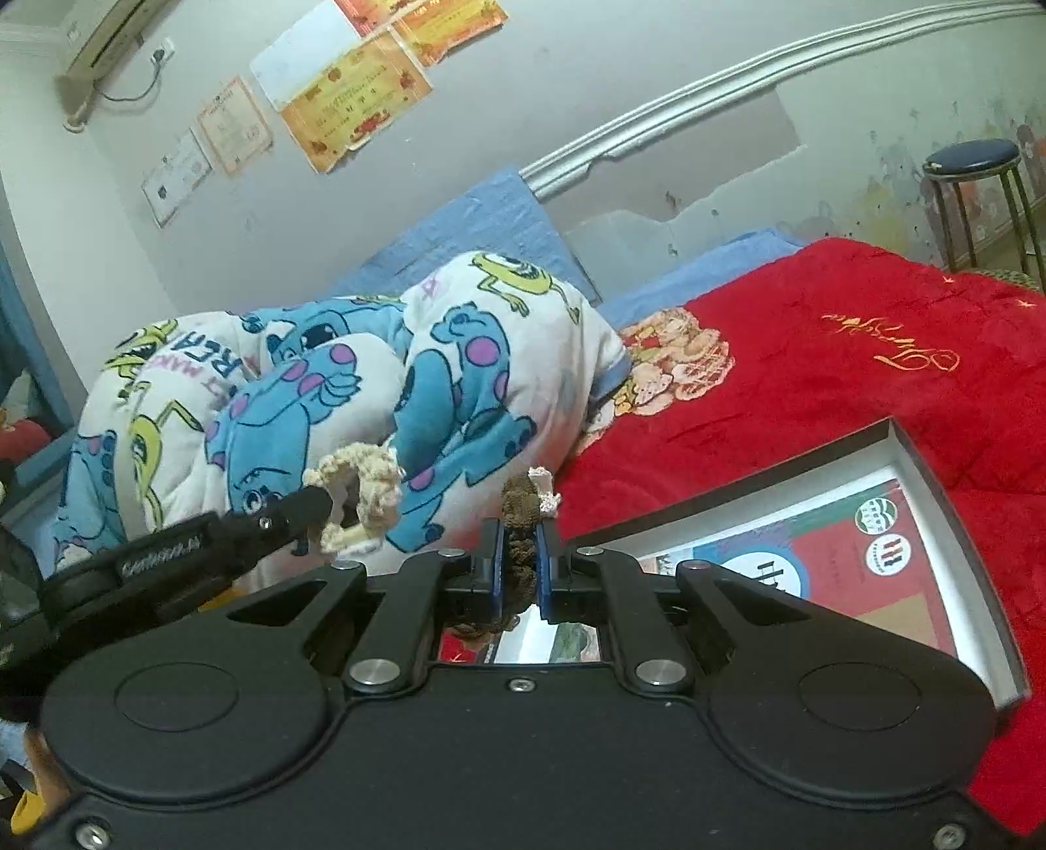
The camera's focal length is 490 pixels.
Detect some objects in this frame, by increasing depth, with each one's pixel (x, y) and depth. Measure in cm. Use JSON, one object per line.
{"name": "white blue cartoon blanket", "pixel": [489, 369], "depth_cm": 48.8}
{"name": "orange paper certificate", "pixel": [366, 16], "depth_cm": 92.6}
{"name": "orange paper certificate", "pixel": [436, 27], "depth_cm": 94.3}
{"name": "orange paper certificate", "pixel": [376, 82], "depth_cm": 100.8}

